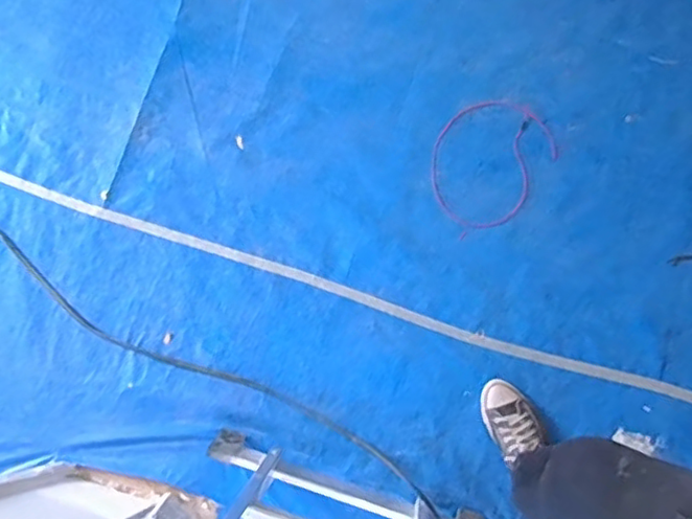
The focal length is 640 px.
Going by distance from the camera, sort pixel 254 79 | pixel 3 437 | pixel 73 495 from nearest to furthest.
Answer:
pixel 73 495 < pixel 3 437 < pixel 254 79

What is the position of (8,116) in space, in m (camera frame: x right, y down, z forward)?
(-0.833, -0.352, 1.578)

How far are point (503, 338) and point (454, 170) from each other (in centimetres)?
41.5

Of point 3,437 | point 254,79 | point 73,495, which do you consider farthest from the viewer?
point 254,79

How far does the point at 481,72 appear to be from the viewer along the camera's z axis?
5.160 ft

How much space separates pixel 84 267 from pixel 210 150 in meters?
0.406

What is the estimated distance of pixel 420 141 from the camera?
61.06 inches

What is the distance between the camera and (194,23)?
1630 mm

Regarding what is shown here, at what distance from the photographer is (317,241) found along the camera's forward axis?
1508mm

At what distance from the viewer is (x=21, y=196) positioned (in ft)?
5.017

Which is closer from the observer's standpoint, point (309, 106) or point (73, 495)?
point (73, 495)

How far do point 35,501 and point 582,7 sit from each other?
1.623 meters

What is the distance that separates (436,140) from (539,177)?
0.261 metres

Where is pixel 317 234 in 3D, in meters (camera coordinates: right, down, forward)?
(-0.068, -0.058, 1.508)

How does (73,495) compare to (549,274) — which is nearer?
(73,495)

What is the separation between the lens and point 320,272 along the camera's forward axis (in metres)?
1.493

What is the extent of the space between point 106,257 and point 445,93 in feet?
2.975

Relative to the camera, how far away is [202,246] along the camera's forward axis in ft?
4.956

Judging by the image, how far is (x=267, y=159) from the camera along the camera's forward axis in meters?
1.554

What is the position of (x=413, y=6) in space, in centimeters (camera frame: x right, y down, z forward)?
(17.2, -64.5, 163.2)

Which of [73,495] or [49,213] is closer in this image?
[73,495]

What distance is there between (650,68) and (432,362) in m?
0.906

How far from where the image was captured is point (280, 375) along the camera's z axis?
1451 mm
